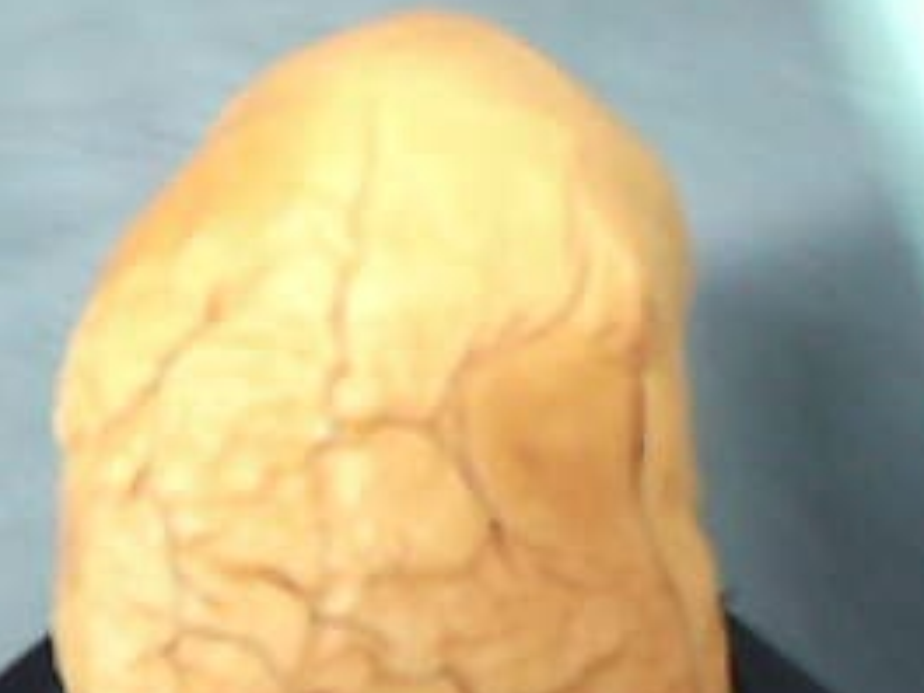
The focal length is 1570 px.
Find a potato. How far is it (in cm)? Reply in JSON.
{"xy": [397, 635], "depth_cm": 10.6}
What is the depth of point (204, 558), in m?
0.109
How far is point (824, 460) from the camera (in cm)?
24.6
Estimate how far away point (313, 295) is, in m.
0.113
